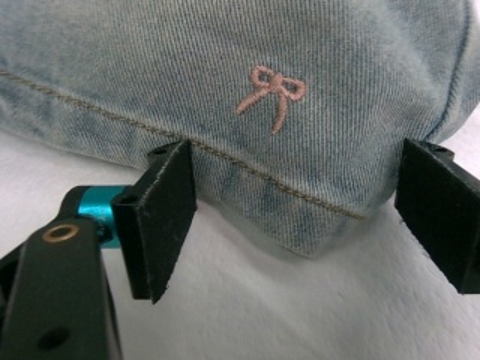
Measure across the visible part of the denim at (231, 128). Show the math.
Real span ≈ 14.0 cm
Endpoints: (5, 128), (458, 128)
Span in pixels = 458 − 5 = 453 px
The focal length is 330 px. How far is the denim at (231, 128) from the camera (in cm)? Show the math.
Depth = focal length × real span ÷ span in pixels = 330 × 14.0 ÷ 453 = 10.2 cm
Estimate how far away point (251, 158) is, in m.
0.092
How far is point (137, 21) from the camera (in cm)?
9.0
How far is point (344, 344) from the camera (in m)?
0.091
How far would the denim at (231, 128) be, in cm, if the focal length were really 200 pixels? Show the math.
Depth = focal length × real span ÷ span in pixels = 200 × 14.0 ÷ 453 = 6.2 cm
